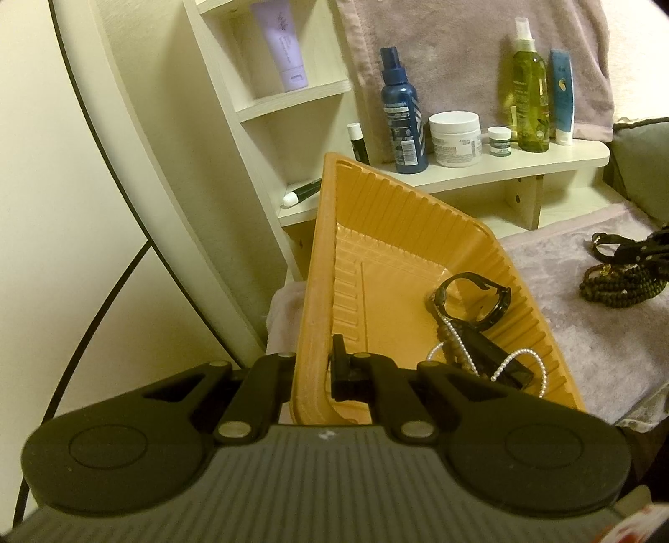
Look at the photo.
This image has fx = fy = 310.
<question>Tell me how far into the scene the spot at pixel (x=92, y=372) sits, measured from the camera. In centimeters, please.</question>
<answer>The camera sees the spot at pixel (x=92, y=372) at a depth of 25.7 cm.</answer>
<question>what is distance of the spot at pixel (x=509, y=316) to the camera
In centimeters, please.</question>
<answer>Seen from the camera, the spot at pixel (x=509, y=316) lies at a depth of 23.9 cm.</answer>
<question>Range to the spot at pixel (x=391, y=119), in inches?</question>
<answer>In this image, the depth of the spot at pixel (x=391, y=119) is roughly 12.1 in.</answer>
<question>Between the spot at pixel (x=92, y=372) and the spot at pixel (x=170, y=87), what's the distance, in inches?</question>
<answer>The real-world distance between the spot at pixel (x=92, y=372) and the spot at pixel (x=170, y=87) is approximately 14.3 in.</answer>
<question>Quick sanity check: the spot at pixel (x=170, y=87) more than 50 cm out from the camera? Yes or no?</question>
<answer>no</answer>
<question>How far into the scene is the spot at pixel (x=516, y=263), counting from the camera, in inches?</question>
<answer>The z-distance from the camera to the spot at pixel (x=516, y=263) is 12.2 in.</answer>
